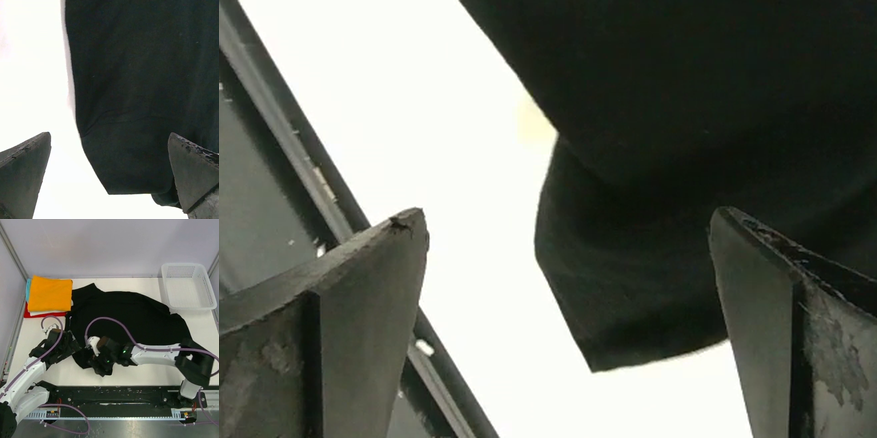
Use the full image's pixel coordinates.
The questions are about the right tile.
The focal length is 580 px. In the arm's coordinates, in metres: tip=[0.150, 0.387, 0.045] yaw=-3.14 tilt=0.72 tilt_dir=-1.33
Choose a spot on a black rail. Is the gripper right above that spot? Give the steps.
Black rail: pixel (238, 53)
Spot straight below the gripper: (591, 188)
Offset right in the picture ≈ -0.127 m
Offset up in the picture ≈ 0.043 m
Picture right, in the arm's axes = (cos(yaw), sin(yaw)) = (cos(-3.14), sin(-3.14)) = (-1.000, -0.002)
Picture up, in the arm's axes = (-sin(yaw), cos(yaw)) = (0.002, -1.000)
Move = offset right × picture right + offset up × picture up = -0.127 × (-1.000, -0.002) + 0.043 × (0.002, -1.000) = (0.127, -0.043) m
Goal = tip + move = (0.150, 0.387) + (0.127, -0.043) = (0.277, 0.344) m
Distance to move = √(0.127² + (-0.043)²) = 0.134 m
Lined up (within 0.02 m)? 0.134 ≥ 0.02, so no
